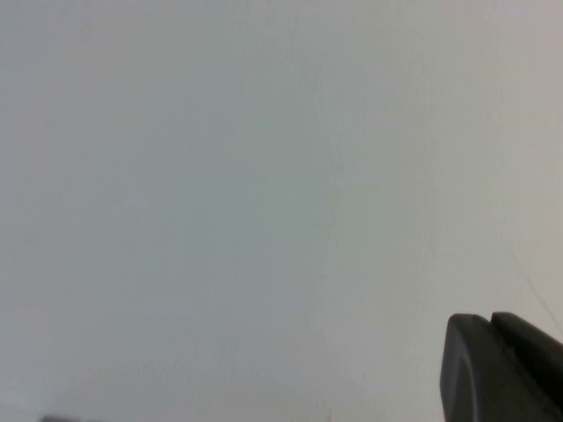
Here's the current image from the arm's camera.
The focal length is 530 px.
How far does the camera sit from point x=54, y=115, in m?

roughly 0.413 metres

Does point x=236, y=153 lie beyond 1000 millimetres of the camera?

no

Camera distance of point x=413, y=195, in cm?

roughly 41.8 centimetres

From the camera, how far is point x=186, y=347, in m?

roughly 0.464 metres

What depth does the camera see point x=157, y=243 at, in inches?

roughly 17.3 inches

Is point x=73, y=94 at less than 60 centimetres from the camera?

yes

